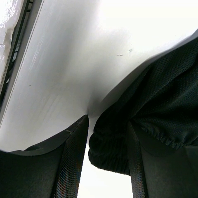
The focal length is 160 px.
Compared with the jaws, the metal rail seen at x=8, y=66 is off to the left.
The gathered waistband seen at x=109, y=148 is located 3.0 centimeters from the end effector's fingertips.
